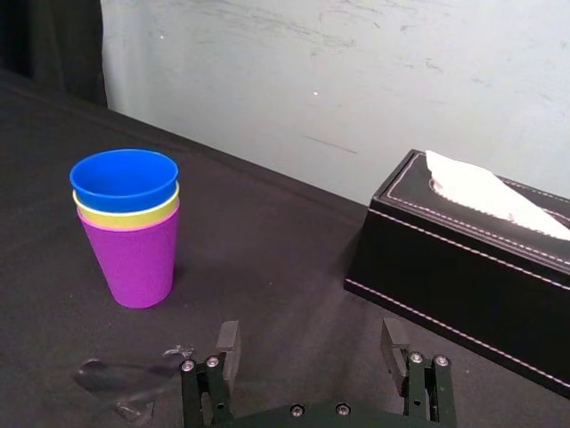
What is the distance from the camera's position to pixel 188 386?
14.5 cm

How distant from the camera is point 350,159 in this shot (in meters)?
0.688

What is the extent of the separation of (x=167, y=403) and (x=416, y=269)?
0.192 metres

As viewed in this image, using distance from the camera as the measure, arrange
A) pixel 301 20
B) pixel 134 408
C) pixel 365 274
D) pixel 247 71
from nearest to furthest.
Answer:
pixel 134 408 → pixel 365 274 → pixel 301 20 → pixel 247 71

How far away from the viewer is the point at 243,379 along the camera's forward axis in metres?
0.230

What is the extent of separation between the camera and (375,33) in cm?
56.9

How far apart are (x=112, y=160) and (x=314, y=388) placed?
8.01 inches

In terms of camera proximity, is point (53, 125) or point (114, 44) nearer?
point (53, 125)

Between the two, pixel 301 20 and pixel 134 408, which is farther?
pixel 301 20

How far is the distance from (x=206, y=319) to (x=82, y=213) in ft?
0.375

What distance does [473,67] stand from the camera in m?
0.524

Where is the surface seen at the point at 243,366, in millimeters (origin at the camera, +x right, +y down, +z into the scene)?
(-30, 100, 238)

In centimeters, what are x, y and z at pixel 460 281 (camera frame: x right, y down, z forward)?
(12.3, 4.4, 24.9)

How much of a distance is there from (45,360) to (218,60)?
0.672 metres

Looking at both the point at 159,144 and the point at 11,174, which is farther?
the point at 159,144

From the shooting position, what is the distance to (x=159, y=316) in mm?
260

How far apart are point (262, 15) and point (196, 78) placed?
0.221 meters

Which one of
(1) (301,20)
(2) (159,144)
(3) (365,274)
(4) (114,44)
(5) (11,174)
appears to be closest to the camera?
(3) (365,274)

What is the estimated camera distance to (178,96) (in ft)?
2.757

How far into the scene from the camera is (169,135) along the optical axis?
0.523 metres

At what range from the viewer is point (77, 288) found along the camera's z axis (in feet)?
0.891

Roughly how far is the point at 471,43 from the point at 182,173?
45.7 centimetres

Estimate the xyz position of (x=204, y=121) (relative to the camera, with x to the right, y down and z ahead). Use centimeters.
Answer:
(-20.0, -23.3, 83.4)
